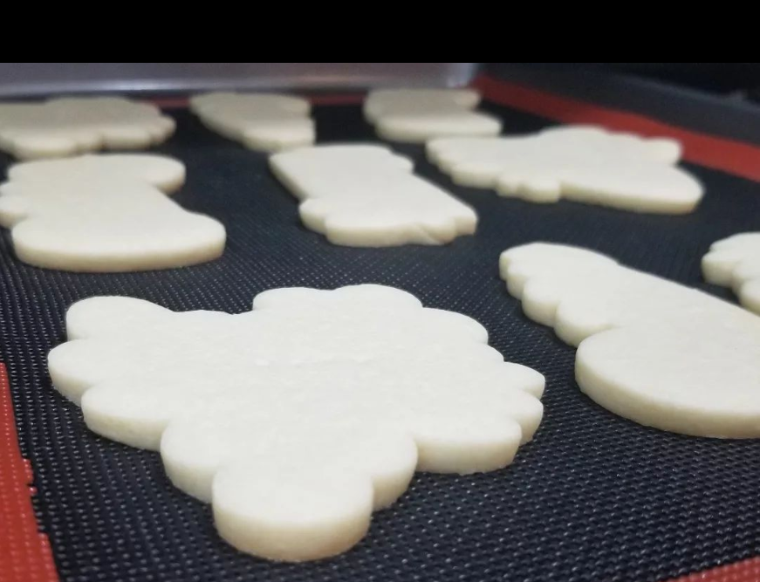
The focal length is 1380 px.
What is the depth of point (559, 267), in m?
0.338
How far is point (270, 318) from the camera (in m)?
0.296
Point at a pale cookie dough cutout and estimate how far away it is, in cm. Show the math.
Pixel: (299, 404)
Edge pixels: (55, 383), (540, 418)
Span in pixels = sqrt((540 - 55)^2 + (418 - 383)^2) = 486 px
True span: about 9.3 cm
Depth = focal length * true span / span in pixels = 1380 * 9.3 / 486 = 26.4 cm
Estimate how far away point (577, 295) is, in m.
0.321
